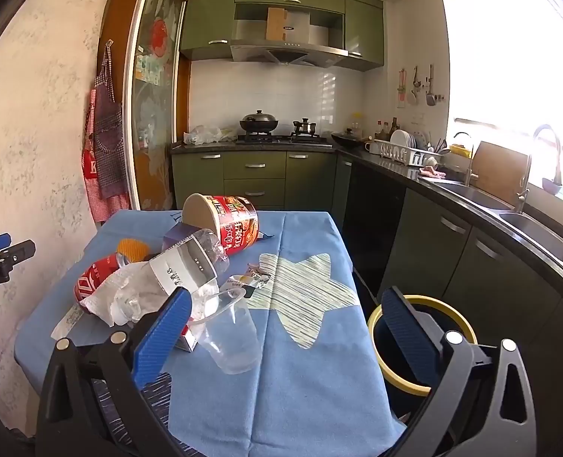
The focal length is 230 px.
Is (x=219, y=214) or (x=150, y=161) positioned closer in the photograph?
(x=219, y=214)

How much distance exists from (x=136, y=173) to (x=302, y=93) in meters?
1.630

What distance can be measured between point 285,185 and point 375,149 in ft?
2.406

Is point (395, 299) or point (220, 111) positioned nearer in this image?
point (395, 299)

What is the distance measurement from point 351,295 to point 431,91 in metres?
1.632

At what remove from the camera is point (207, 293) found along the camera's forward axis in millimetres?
283

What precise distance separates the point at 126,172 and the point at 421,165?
5.393 ft

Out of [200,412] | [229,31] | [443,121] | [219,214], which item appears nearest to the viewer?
[200,412]

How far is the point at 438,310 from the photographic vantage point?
37.4 centimetres

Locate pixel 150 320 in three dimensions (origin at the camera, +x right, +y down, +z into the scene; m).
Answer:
(-0.054, 0.038, 0.079)

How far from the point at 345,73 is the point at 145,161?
196.0 cm

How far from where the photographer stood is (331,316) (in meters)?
0.315

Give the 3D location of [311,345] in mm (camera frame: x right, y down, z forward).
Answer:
(39, 151, 268)

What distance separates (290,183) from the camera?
5.667 feet

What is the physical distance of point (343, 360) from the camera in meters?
0.244

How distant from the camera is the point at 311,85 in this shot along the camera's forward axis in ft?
6.128

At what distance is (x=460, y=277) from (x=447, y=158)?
92.6cm

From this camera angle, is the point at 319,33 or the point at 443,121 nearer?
the point at 443,121

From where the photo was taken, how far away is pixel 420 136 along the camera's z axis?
1344mm

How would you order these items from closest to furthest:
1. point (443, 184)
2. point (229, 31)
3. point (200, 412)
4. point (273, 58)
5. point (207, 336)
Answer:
point (200, 412) < point (207, 336) < point (443, 184) < point (229, 31) < point (273, 58)

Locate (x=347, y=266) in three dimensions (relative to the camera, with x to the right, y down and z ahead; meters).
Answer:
(0.129, 0.074, 0.437)

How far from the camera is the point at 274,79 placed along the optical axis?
1.803m

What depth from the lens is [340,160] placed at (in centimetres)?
161.1
